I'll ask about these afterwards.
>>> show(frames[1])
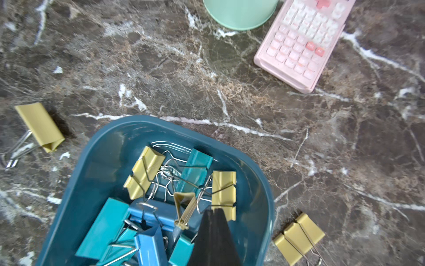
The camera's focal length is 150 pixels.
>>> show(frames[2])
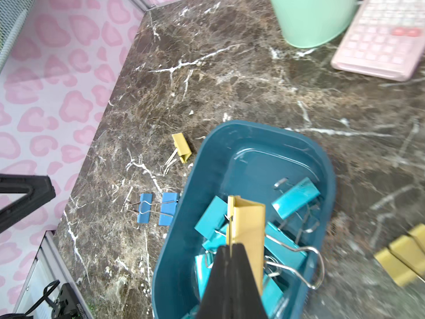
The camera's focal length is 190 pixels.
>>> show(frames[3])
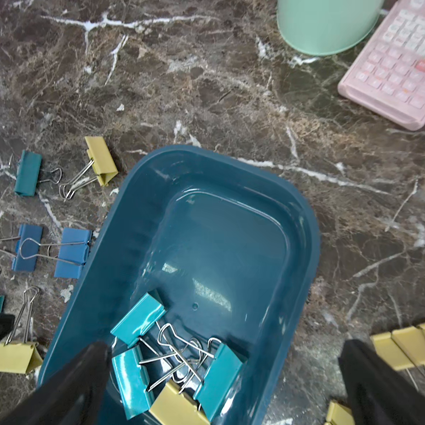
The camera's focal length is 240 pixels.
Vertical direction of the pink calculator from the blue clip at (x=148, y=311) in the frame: up
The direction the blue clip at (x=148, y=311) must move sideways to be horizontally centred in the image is right.
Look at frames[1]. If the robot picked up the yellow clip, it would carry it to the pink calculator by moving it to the right in the frame.
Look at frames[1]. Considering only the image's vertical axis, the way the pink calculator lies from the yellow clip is up.
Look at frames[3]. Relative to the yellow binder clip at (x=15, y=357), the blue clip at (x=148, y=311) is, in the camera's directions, 148 mm right, 55 mm up and 25 mm back.
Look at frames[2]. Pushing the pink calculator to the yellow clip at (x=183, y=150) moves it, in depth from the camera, farther
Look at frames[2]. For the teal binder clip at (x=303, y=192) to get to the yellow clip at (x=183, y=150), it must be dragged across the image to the left.
